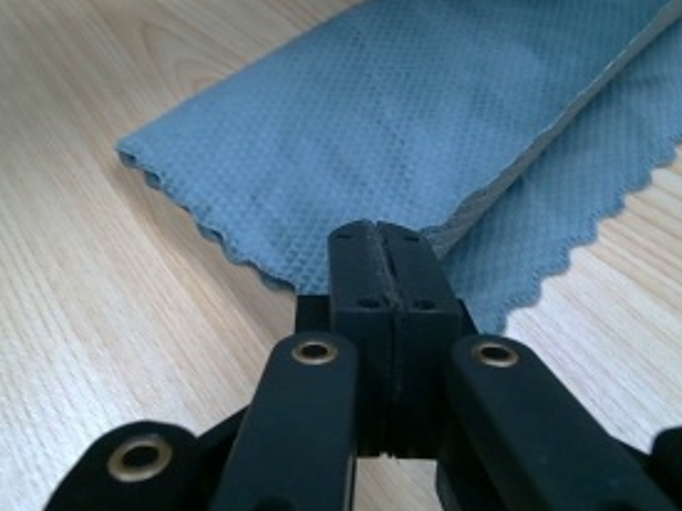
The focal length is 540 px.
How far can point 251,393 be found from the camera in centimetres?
12.7

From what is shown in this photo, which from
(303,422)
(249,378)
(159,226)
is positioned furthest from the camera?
(159,226)

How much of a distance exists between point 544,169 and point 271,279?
0.286ft

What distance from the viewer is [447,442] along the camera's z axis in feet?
0.262

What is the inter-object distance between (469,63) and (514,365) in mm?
146

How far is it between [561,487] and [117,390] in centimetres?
10.8

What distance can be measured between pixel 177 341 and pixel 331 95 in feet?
0.314

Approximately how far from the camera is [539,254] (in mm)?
145

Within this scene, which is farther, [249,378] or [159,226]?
[159,226]

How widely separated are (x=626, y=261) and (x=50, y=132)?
18.4cm

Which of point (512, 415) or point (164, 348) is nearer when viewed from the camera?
point (512, 415)

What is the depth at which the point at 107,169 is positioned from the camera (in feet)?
0.559

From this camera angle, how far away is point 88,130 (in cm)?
18.1

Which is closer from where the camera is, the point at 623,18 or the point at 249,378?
the point at 249,378

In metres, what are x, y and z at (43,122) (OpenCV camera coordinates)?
(-0.104, -0.046, 0.184)

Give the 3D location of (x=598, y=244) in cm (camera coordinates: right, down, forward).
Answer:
(7.0, -0.3, 14.7)

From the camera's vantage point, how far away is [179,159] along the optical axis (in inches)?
6.55

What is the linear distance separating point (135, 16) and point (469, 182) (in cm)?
15.8

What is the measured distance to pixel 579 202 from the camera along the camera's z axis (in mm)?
154

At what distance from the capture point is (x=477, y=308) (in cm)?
13.7

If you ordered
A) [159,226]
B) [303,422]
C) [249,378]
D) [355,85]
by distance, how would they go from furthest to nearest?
[355,85] → [159,226] → [249,378] → [303,422]

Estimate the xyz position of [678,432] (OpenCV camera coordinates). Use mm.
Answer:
(38, 20, 61)

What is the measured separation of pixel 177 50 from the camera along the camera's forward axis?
204 mm
